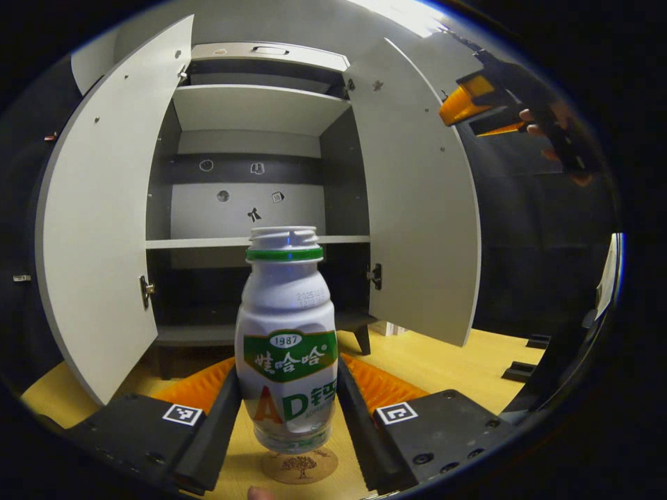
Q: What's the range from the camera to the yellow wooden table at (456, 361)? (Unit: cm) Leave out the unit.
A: 44.8
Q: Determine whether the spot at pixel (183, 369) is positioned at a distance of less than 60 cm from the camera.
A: yep
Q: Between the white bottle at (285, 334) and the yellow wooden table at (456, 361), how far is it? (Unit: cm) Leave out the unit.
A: 57.8
